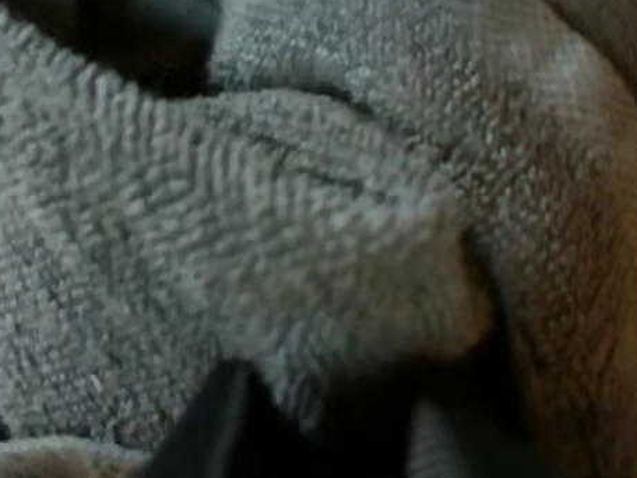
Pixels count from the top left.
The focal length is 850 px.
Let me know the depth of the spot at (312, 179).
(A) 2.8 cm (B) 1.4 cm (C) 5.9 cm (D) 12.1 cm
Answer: D
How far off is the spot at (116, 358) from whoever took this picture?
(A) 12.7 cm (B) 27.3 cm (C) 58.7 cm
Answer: A
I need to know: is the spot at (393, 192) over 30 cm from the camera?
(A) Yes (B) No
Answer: B
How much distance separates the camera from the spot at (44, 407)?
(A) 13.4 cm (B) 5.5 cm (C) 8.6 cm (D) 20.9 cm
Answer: A
